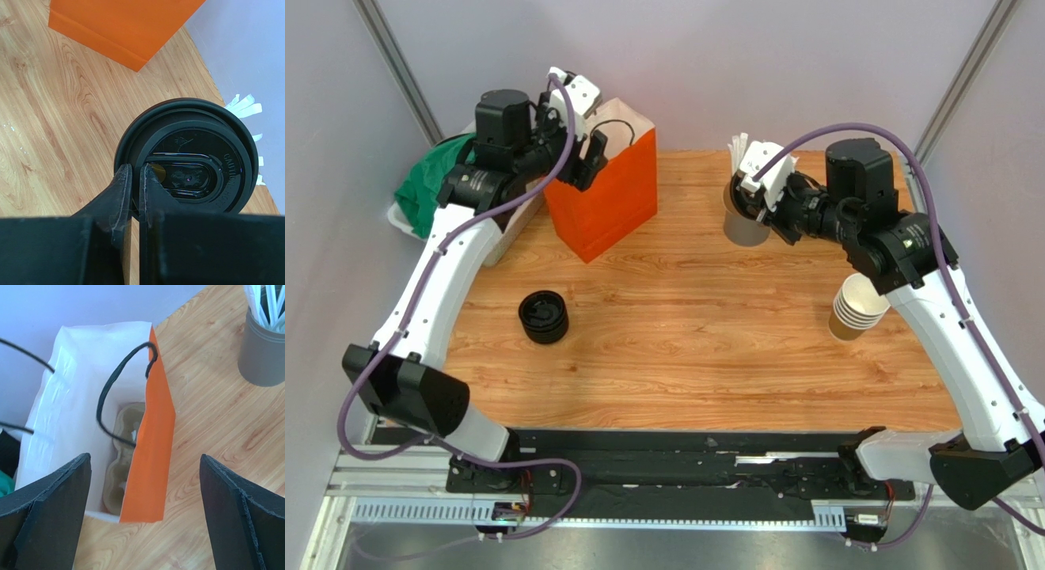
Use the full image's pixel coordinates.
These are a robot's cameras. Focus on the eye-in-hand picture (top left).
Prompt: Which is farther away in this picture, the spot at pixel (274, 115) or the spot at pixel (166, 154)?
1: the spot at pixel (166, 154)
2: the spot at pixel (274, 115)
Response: 2

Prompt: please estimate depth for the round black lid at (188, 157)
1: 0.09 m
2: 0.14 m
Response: 2

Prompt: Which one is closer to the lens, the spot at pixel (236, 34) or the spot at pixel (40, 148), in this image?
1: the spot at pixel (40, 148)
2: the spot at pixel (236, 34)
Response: 1

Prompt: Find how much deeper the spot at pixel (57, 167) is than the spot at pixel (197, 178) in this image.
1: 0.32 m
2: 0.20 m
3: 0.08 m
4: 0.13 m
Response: 1

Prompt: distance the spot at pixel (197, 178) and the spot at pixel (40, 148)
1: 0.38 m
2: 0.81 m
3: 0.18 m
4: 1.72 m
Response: 1

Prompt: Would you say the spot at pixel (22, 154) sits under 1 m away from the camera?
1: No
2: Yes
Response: 2

